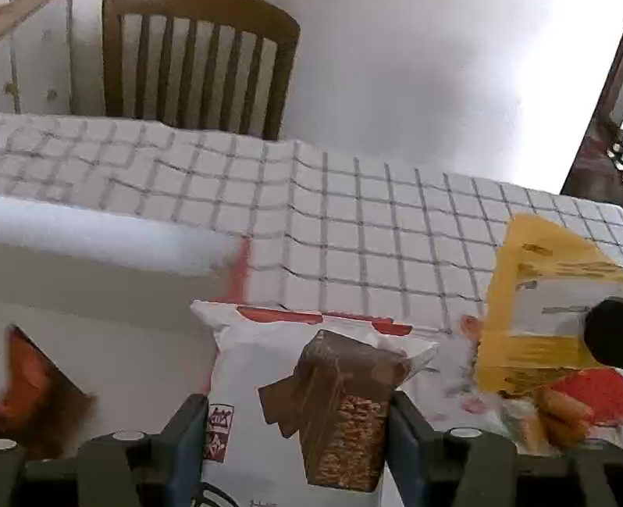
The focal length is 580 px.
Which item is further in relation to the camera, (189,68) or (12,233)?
(189,68)

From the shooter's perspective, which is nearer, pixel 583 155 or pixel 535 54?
pixel 535 54

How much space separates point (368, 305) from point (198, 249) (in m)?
0.180

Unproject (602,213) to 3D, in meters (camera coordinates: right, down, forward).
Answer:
(0.397, -0.056, 0.726)

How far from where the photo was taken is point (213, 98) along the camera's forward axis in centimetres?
126.6

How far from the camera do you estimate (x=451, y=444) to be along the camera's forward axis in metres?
0.099

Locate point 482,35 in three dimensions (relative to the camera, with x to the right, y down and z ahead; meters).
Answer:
(0.391, -0.496, 1.226)

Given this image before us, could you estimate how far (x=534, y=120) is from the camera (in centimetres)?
136.2

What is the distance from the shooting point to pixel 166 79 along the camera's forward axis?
1257 millimetres

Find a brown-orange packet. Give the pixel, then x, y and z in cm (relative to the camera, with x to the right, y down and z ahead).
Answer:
(30, 396), at (-16.9, 8.6, 31.5)

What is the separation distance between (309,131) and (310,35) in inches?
9.63

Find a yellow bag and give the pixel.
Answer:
[536,287]

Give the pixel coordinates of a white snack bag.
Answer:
(295,435)

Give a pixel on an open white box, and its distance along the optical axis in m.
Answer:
(53,232), 0.398 m

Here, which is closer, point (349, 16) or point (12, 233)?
point (12, 233)

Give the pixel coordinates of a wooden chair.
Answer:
[197, 60]

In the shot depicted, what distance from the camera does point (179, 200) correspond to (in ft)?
1.922

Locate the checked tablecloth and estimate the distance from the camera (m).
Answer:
(380, 216), 0.622 m

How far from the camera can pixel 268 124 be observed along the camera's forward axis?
122.1 centimetres

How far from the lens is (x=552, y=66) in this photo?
1.268 meters

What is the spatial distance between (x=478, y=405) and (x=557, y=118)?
3.858 ft

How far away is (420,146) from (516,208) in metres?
0.753

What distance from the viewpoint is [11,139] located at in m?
0.619
